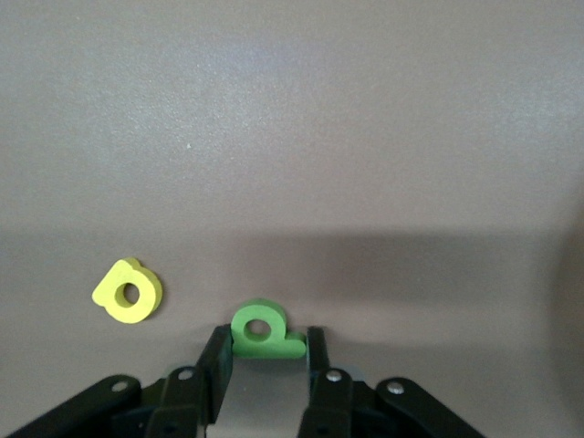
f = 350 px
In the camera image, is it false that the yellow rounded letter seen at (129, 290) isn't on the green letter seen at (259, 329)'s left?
yes
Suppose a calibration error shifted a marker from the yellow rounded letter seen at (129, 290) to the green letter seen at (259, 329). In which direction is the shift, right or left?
right
